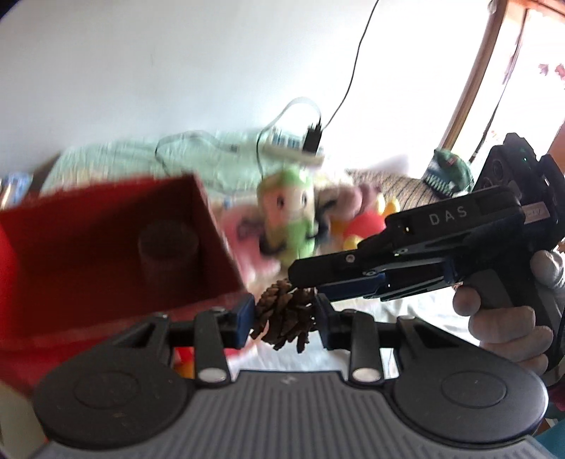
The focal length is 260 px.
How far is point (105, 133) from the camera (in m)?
0.537
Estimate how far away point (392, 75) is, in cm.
80.6
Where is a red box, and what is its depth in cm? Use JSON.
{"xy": [73, 287], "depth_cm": 26.6}
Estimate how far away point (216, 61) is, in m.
0.561
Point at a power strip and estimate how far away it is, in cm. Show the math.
Location: (281, 145)
Edges: (266, 140), (324, 160)
Size in pixels = √((324 − 266)² + (160 − 140)²) = 61 px
Physical size ≈ 16.3 cm
Distance from the camera = focal length × physical size ÷ size in pixels = 260 × 16.3 ÷ 61 = 69.5 cm
